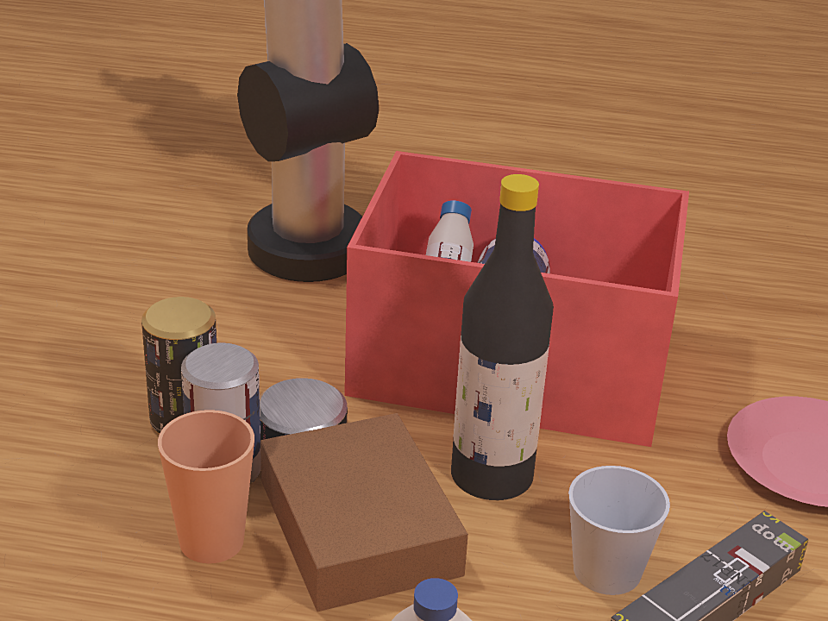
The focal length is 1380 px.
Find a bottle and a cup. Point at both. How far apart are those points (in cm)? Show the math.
Bottle: pixel (503, 357), depth ≈ 114.3 cm
Cup: pixel (208, 491), depth ≈ 109.3 cm
Difference across the image ≈ 26.0 cm
Depth difference = 114.3 - 109.3 = 5.0 cm
Straight-line distance = √(difference across the image² + depth difference²) = √(26.0² + 5.0²) = 26.5 cm
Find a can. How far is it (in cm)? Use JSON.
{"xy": [300, 407], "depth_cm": 127.3}
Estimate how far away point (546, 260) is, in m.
1.38
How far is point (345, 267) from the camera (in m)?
1.52
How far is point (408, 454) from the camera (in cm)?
120.1
